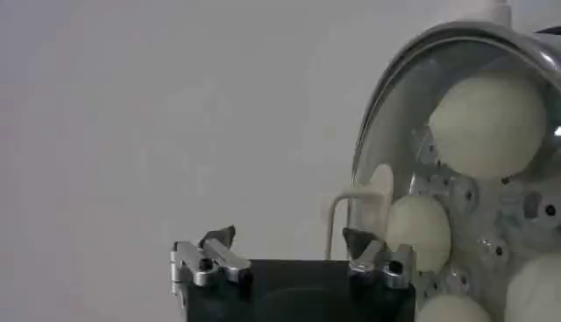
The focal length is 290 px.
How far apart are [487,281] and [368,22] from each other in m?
0.443

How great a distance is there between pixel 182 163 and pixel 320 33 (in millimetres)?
340

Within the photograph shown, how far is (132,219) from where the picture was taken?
54.7 centimetres

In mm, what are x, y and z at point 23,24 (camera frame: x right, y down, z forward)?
(-414, -223, 468)

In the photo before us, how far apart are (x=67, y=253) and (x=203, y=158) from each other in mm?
319

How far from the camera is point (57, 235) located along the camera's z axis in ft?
1.764

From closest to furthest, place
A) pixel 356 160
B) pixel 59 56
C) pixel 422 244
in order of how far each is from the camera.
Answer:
pixel 422 244, pixel 356 160, pixel 59 56

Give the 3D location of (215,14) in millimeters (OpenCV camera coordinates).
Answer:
(-109, -252, 493)

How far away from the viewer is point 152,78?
503mm

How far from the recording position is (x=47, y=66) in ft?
1.588

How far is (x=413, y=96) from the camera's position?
0.854 ft

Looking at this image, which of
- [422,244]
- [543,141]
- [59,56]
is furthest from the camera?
[59,56]

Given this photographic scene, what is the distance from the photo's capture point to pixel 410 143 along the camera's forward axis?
0.301 metres

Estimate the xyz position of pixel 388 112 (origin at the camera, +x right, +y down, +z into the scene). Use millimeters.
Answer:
(106, -47, 277)

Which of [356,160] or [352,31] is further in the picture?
[352,31]

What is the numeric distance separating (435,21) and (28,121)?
0.733 meters

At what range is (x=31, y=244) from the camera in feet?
1.752

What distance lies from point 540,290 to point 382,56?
1.504ft

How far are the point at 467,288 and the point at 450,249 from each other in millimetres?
33

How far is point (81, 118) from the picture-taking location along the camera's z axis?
0.504 metres

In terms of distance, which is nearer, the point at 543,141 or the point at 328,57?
the point at 543,141

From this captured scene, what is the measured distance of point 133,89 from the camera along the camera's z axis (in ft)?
1.651

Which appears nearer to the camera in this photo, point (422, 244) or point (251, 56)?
point (422, 244)
